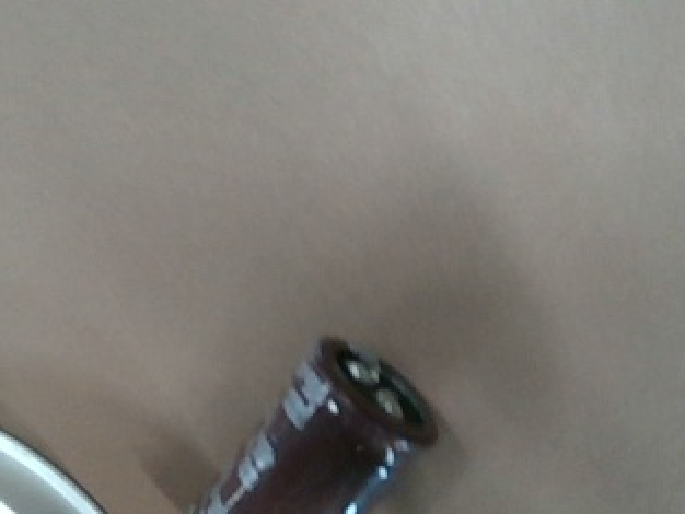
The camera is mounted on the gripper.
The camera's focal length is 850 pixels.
What's the camera's distance to the dark brown cylindrical capacitor at (298, 493)? Round it.
roughly 16cm

Tell me the distance from the viewpoint to the point at (609, 396). Round it.
roughly 17cm

